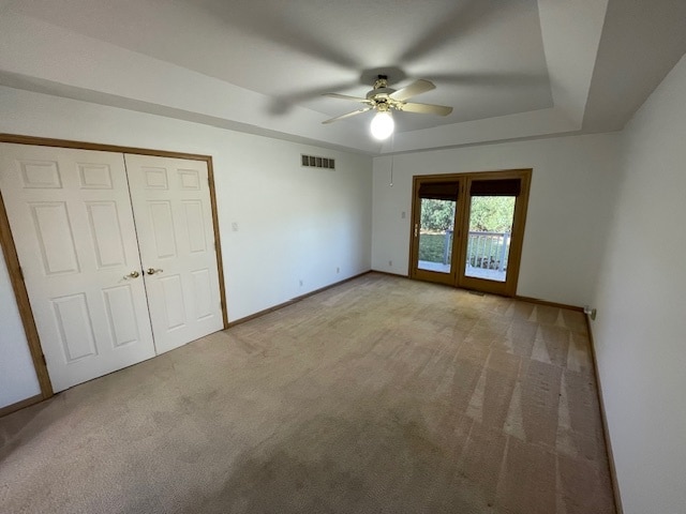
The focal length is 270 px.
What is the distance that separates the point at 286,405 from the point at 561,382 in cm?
249

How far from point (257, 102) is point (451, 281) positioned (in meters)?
4.26

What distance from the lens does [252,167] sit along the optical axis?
355 cm

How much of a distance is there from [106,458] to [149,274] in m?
1.62

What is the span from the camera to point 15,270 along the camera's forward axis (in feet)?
6.91

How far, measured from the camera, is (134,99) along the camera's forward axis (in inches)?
86.9

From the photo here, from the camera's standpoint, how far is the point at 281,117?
327cm

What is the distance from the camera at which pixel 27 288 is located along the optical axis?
2.18 meters

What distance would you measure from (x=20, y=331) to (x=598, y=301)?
18.6 feet

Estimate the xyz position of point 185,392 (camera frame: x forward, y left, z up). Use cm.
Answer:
(241, 140, -121)

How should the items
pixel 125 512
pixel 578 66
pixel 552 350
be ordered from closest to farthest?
1. pixel 125 512
2. pixel 578 66
3. pixel 552 350

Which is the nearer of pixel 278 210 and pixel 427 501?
pixel 427 501

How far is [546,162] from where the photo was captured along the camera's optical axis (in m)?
3.92

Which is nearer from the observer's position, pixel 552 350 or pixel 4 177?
pixel 4 177

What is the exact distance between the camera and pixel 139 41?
6.48 ft

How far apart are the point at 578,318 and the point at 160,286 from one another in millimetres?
5323

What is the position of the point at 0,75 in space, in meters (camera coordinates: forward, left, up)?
(1.76, 2.23, 1.18)

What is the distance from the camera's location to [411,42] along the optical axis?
1926 millimetres

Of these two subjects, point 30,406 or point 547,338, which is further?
point 547,338

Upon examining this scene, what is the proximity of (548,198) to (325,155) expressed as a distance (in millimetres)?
3471

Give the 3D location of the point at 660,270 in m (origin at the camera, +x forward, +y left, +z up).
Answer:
(1.47, -1.73, -0.07)

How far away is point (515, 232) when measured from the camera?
4316 millimetres

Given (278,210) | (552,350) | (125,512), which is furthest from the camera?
(278,210)
